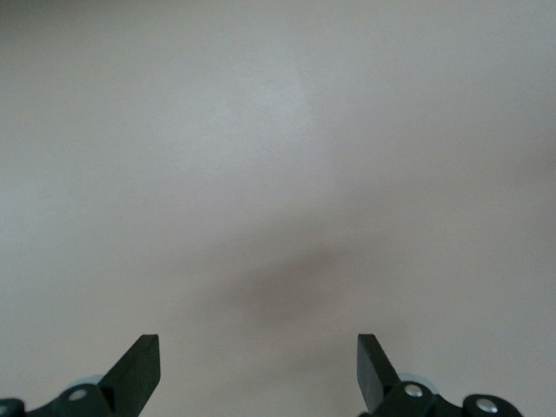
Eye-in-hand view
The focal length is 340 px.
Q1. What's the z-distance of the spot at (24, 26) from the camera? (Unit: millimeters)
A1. ~453 mm

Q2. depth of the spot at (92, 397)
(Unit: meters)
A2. ~0.102 m

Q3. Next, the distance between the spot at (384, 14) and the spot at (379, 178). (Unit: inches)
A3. ~8.9 in

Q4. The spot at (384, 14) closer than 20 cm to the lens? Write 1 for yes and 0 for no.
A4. 0

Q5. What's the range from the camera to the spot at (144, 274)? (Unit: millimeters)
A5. ~511 mm

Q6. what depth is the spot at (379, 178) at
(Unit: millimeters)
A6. ~497 mm

